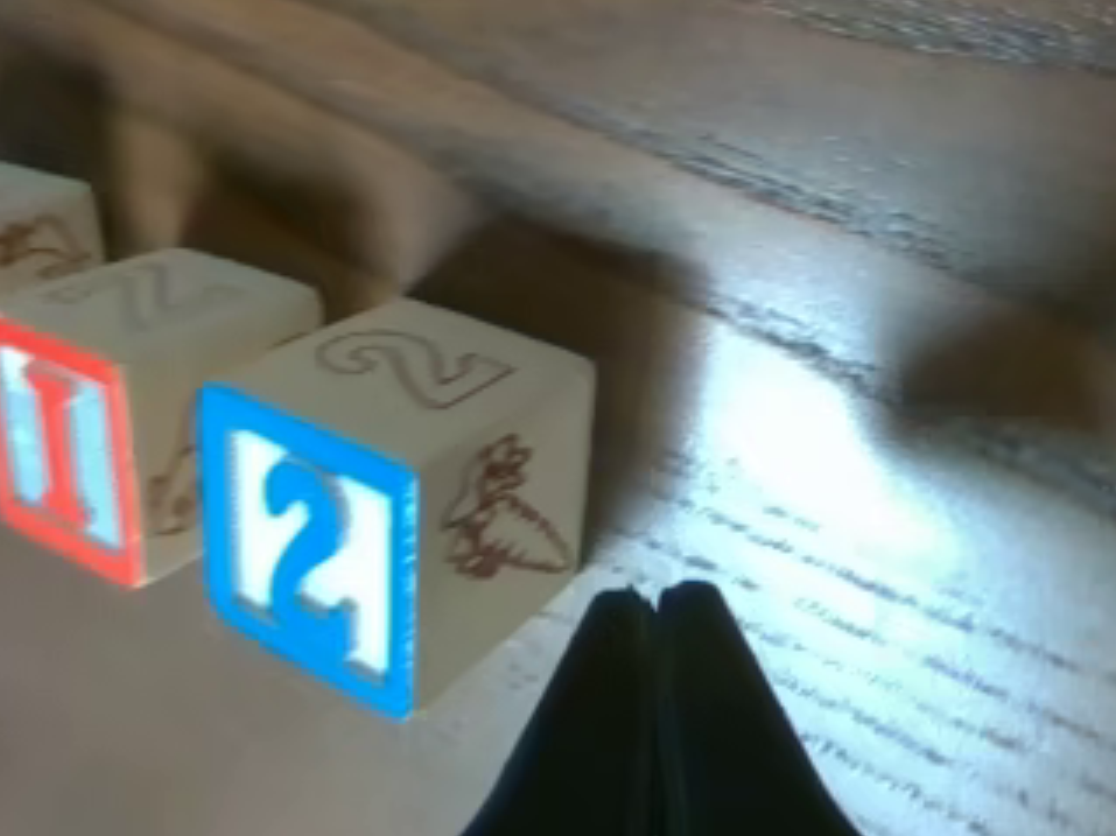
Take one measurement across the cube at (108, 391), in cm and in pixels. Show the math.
True span ≈ 4.0 cm
Edge pixels: (31, 538), (183, 250)
Span in pixels = √((183 − 31)² + (538 − 250)²) = 326 px
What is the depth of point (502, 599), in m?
0.12
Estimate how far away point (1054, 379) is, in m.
0.10
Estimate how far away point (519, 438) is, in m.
0.12
